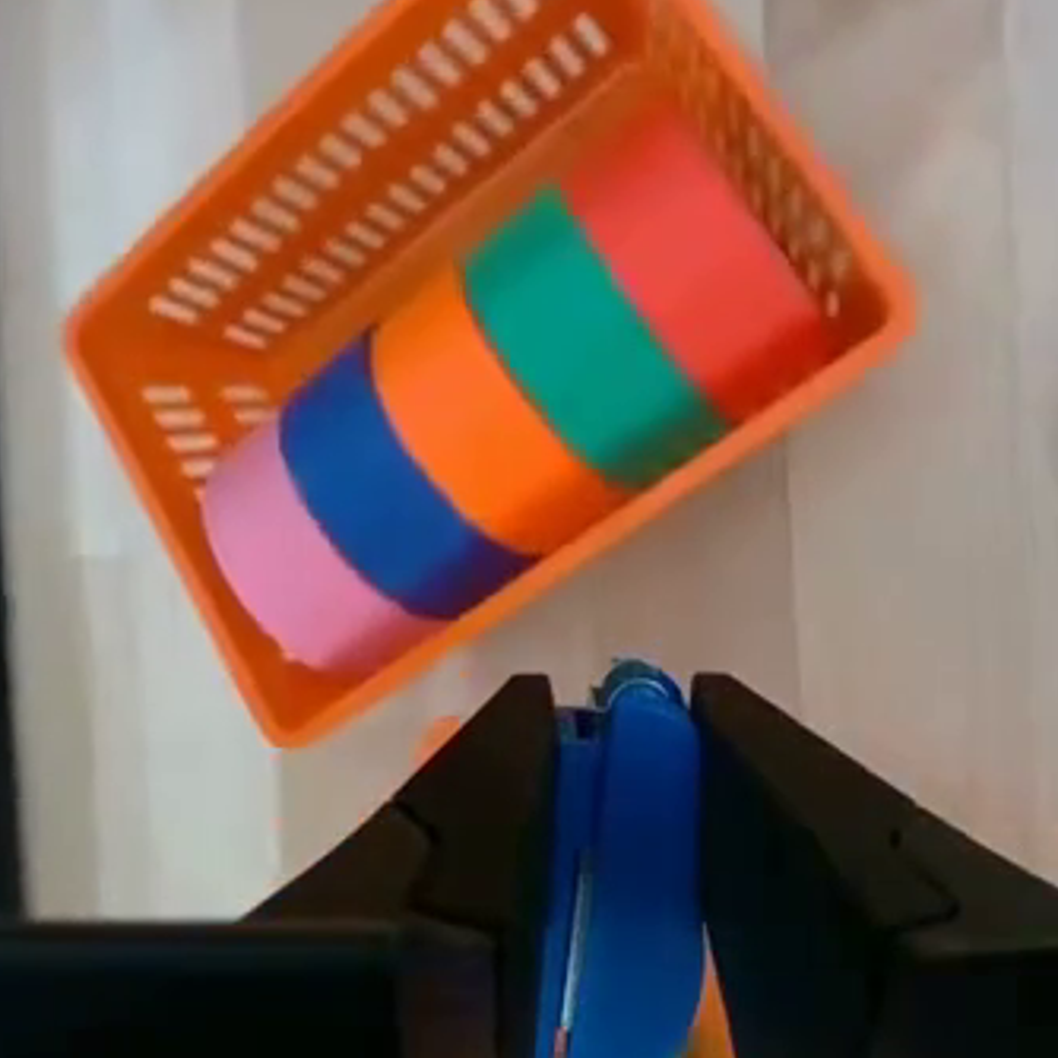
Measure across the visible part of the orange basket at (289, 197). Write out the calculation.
Physical span ≈ 15.0 cm
Edge pixels: (148, 501), (762, 92)
Span in the image = √((762 - 148)² + (501 - 92)²) = 738 px
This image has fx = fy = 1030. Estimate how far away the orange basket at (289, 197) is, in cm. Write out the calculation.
Distance = focal length × physical span / span in the image = 1030 × 15.0 / 738 = 20.9 cm
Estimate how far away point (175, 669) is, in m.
0.300
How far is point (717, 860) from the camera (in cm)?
8.8
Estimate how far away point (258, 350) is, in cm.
26.6
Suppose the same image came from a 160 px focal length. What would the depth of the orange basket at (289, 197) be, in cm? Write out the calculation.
Distance = focal length × physical span / span in the image = 160 × 15.0 / 738 = 3.3 cm
